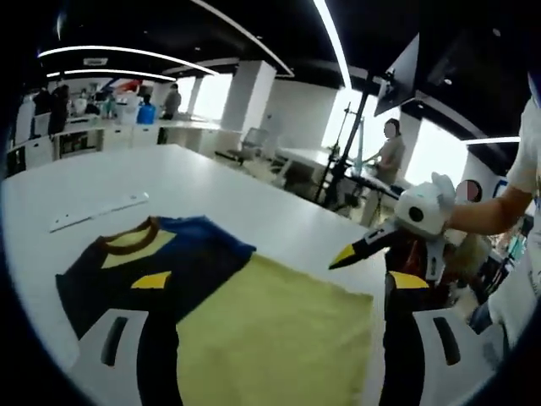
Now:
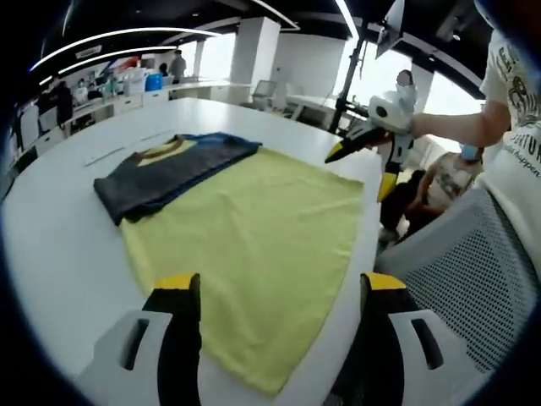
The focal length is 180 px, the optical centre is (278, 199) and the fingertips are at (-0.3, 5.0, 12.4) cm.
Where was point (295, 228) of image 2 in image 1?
[301, 386]
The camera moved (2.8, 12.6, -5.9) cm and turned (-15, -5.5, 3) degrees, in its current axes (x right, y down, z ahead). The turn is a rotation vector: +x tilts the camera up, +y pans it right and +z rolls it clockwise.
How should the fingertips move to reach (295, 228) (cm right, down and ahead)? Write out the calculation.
Match in image 1: (301, 386)
Lens distortion: too large to triangulate
Estimated depth ≈ 21.8 cm
Right of the camera = (x − centre x) × depth ÷ focal length = (295 − 278) × 21.8 ÷ 180 = 2.1 cm
Down from the camera = (y − centre y) × depth ÷ focal length = (228 − 199) × 21.8 ÷ 180 = 3.5 cm
Offset = (right, down, depth) − fingertips = (2.1, 3.5, 21.8) − (-0.3, 5.0, 12.4) = (2.4, -1.5, 9.4) cm
Between the fingers? no
